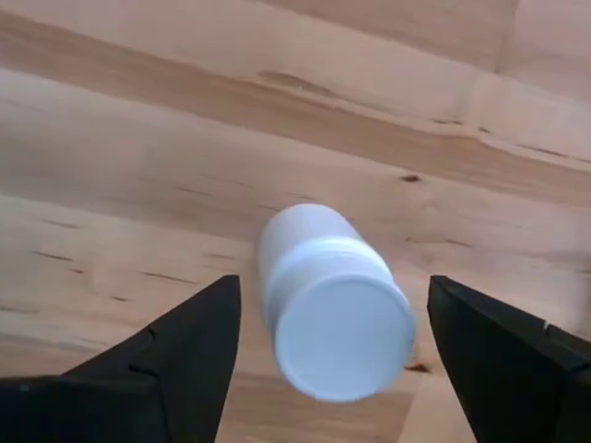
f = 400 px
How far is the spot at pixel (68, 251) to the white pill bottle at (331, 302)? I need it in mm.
110 millimeters
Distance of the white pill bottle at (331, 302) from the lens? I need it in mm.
91 millimeters
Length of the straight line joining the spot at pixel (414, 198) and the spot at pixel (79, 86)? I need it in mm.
129 millimeters
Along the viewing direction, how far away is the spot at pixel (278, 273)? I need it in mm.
103 millimeters
